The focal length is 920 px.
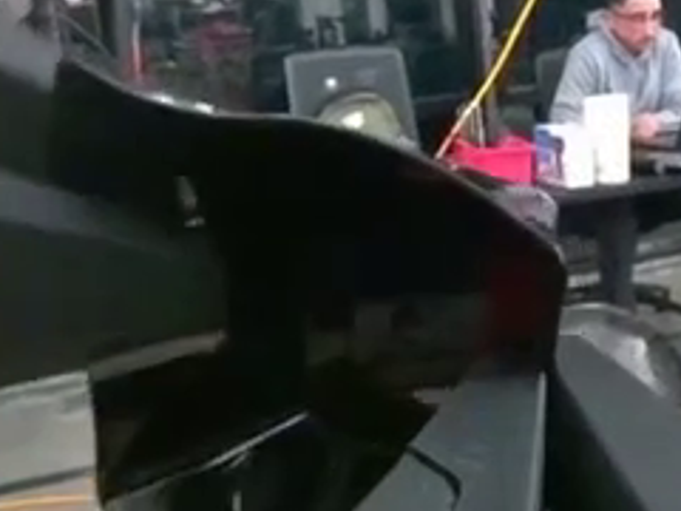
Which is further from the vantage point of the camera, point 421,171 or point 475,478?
point 421,171

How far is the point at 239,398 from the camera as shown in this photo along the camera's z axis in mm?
145

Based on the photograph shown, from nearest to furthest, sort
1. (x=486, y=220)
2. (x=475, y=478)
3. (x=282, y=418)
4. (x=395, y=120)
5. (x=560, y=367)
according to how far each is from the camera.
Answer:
(x=475, y=478) → (x=560, y=367) → (x=486, y=220) → (x=282, y=418) → (x=395, y=120)

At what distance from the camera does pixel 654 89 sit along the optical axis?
2.90 metres

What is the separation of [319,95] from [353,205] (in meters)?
3.38

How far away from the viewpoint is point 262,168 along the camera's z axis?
0.442ft

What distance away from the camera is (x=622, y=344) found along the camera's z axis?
2.01 m

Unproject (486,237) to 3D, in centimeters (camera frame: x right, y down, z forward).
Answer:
(1.8, -0.2, 11.4)

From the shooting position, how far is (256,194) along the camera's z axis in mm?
136

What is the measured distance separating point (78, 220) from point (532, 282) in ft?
0.23

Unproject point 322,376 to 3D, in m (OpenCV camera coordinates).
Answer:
(-0.002, 0.017, 0.137)

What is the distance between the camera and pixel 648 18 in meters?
2.97

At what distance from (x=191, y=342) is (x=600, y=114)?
2.25 meters

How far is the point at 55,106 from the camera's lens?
162 mm

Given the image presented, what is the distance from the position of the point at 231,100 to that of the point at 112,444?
3536 mm

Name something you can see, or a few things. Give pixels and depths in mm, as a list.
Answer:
- glossy black plate [307, 353]: 138 mm

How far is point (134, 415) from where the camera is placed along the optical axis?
0.511 ft

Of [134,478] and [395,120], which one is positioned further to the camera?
[395,120]
